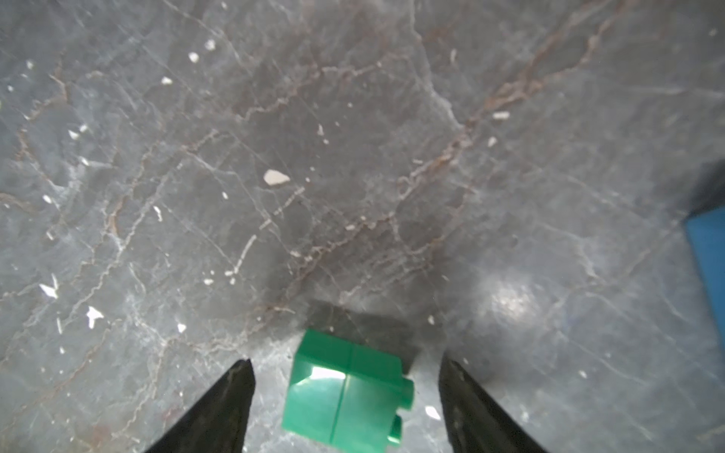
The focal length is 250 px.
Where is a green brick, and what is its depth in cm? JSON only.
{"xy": [344, 392], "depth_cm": 8.9}
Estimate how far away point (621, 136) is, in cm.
7.4
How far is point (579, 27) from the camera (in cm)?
7.0
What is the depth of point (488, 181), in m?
0.081
